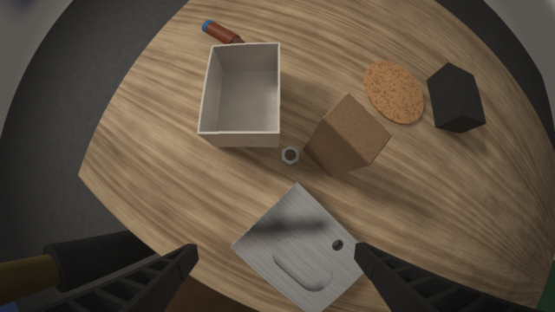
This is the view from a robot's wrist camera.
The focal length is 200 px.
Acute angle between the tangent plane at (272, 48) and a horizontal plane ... 89 deg
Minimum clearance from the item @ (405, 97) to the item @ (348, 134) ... 0.071m
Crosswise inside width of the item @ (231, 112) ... 0.062m
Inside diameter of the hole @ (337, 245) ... 0.011m
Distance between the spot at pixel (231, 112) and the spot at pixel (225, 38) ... 0.095m
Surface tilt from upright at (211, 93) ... 0 deg
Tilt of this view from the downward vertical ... 10 deg
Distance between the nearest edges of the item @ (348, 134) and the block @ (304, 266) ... 0.027m
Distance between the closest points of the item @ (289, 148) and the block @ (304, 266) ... 0.017m
